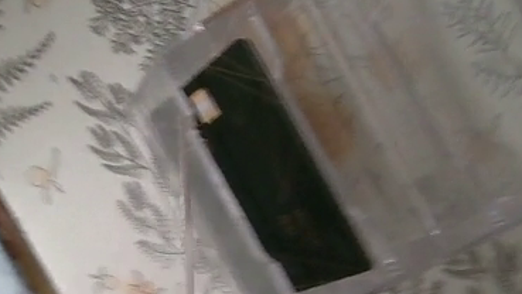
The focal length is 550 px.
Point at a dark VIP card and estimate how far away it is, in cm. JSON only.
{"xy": [251, 134], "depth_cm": 18.8}
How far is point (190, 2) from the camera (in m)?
0.223
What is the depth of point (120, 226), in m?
0.227
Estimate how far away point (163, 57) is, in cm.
22.4
